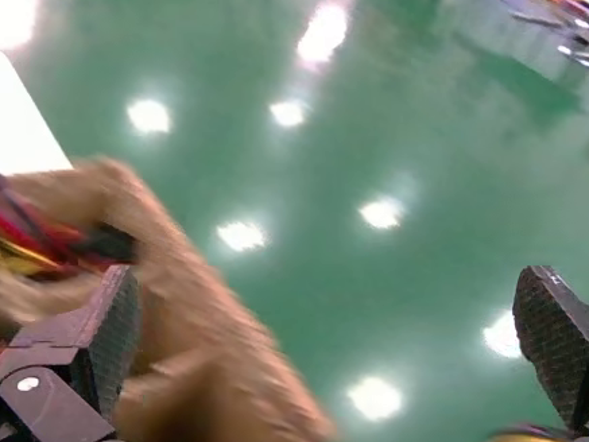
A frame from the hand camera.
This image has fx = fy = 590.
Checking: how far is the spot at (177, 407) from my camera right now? 341 mm
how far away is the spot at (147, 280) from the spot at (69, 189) 82 mm
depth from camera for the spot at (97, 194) 408 mm
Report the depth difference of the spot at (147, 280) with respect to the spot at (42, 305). 61 mm
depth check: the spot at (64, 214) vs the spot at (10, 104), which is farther The spot at (10, 104)
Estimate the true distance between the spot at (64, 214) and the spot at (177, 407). 154 mm
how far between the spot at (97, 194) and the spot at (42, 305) 105 mm
